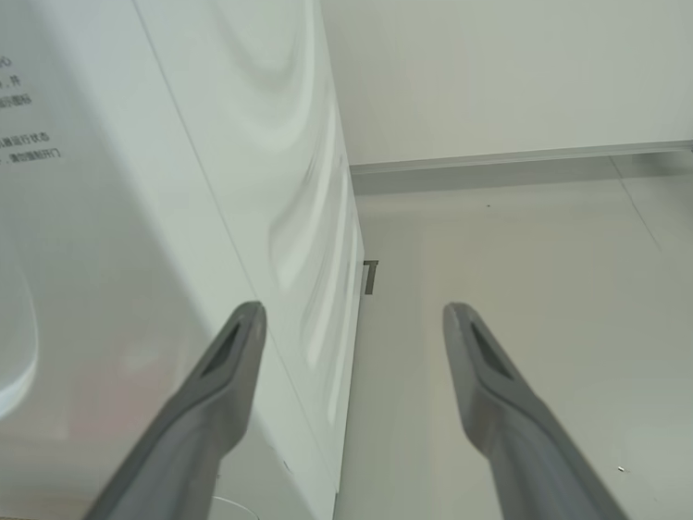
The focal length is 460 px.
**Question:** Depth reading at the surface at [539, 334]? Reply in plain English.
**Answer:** 606 millimetres.

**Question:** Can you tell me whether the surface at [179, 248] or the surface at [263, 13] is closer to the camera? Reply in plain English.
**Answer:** Looks like the surface at [179, 248].

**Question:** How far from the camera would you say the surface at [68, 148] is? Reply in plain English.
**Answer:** It's 165 millimetres away.

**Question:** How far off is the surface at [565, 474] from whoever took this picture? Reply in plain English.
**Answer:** Approximately 64 millimetres.

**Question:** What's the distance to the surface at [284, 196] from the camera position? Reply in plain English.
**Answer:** That's 364 millimetres.

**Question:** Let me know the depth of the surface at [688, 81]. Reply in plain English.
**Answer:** That's 721 millimetres.

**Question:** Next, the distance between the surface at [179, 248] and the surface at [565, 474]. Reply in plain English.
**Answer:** Best guess: 177 millimetres.

